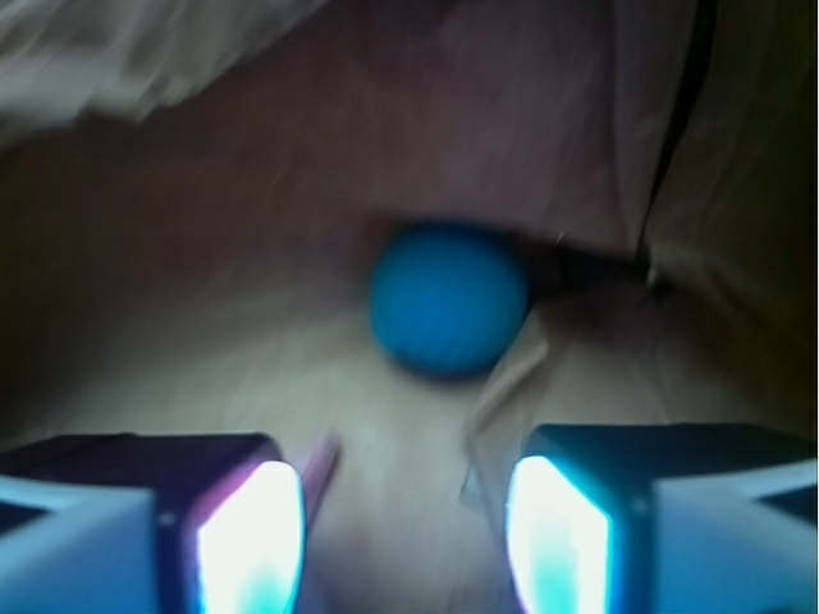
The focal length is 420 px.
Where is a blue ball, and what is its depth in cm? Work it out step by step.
Pixel: (451, 288)
Edges: (371, 299), (527, 299)
Size in the image = 527 − 371 = 156 px
Physical size ≈ 4.2 cm
Depth = focal length × physical size / size in the image = 420 × 4.2 / 156 = 11.3 cm
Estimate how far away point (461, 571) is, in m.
0.101
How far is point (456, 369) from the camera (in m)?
0.112
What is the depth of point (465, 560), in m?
0.102
